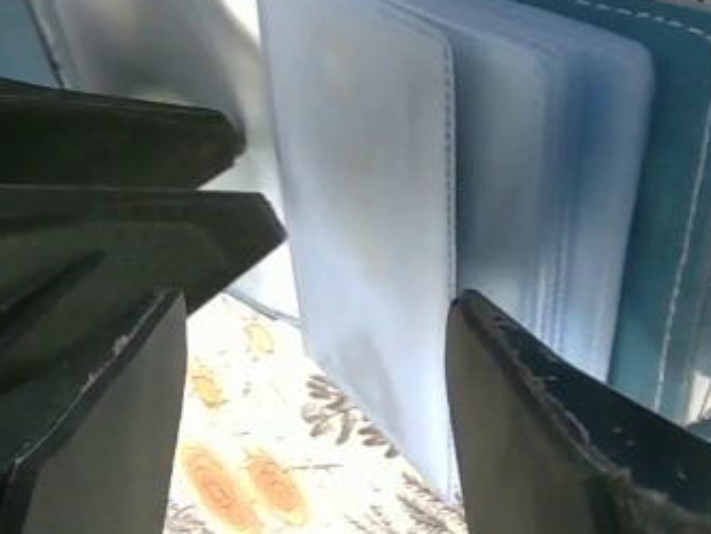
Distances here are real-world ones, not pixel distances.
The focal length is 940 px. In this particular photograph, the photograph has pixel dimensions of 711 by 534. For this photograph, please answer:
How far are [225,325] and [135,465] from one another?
0.154 meters

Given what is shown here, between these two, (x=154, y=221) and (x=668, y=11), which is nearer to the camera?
(x=668, y=11)

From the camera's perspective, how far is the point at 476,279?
0.153m

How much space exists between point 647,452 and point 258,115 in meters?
0.133

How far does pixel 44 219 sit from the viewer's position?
15.8cm

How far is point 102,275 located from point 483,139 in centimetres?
7.5

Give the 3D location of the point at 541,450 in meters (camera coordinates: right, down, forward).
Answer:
(0.017, 0.016, 0.086)

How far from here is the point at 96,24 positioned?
0.742 feet

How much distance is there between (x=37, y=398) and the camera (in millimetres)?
96

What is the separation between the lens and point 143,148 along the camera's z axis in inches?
7.80

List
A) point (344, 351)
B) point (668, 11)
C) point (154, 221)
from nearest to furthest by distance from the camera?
1. point (668, 11)
2. point (154, 221)
3. point (344, 351)

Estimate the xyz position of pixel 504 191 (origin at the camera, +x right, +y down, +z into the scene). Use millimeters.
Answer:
(22, -11, 140)

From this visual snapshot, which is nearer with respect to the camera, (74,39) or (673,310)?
(673,310)

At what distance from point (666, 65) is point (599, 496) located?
0.255 ft

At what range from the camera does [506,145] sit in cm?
13.6

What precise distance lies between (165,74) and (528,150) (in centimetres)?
11.2

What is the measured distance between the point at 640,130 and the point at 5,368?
0.116 m

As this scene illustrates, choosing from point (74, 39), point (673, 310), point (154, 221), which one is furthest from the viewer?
point (74, 39)

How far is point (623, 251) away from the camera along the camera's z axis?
143 millimetres

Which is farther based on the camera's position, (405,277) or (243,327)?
(243,327)

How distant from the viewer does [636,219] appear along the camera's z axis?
0.144 m

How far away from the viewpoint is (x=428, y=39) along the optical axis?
13.3 centimetres

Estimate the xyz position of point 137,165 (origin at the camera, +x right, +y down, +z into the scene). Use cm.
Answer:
(-4.7, -2.2, 20.0)
